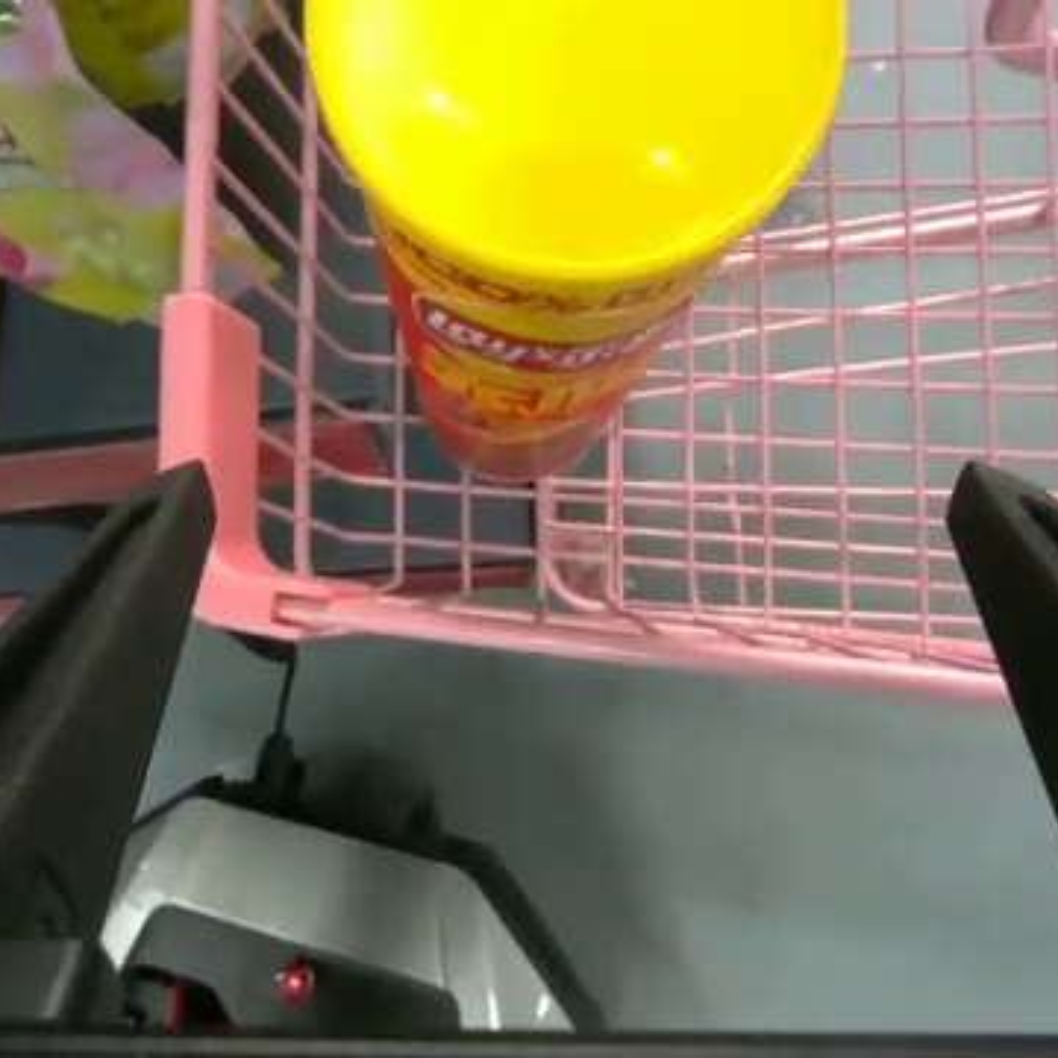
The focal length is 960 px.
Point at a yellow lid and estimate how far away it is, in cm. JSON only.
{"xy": [580, 133], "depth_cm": 11.2}
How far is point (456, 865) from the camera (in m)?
0.80
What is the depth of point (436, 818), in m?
0.96
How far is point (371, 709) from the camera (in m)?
0.98
